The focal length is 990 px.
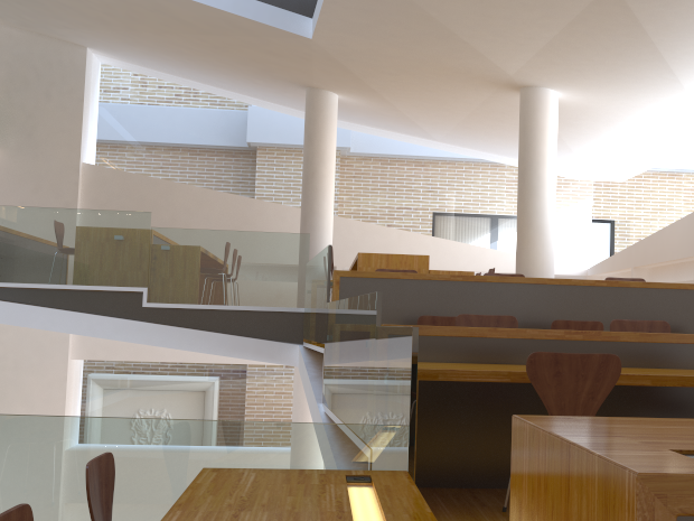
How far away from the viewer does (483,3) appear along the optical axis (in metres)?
8.16

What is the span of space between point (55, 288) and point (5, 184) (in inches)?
197

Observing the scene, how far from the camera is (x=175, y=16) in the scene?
37.1ft

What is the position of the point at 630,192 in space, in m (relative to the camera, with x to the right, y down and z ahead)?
(3.86, -0.93, 13.24)

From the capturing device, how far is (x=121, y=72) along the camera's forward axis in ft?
49.6

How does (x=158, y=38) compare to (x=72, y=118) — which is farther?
(x=72, y=118)

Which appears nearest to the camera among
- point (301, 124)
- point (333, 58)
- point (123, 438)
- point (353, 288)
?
point (123, 438)

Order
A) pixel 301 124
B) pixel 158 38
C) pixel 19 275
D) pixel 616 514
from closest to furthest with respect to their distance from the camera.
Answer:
pixel 616 514 < pixel 19 275 < pixel 158 38 < pixel 301 124

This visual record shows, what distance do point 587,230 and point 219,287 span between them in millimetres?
7049

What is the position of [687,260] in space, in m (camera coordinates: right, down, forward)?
(3.92, 0.00, 11.15)

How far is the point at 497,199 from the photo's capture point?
596 inches

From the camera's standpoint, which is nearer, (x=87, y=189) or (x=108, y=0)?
(x=108, y=0)

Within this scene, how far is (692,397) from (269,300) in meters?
5.95

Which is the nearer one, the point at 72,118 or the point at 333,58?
the point at 333,58

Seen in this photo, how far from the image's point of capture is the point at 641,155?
12812 millimetres

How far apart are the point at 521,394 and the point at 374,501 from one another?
5.93 ft

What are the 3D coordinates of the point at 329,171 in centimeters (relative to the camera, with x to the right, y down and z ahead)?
(-22, -116, 1302)

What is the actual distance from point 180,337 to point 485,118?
502 cm

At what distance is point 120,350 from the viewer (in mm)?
14615

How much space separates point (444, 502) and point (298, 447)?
3.09 ft

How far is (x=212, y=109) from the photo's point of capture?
595 inches

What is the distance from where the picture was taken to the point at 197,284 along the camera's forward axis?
33.6 ft

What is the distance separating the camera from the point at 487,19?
28.2 ft
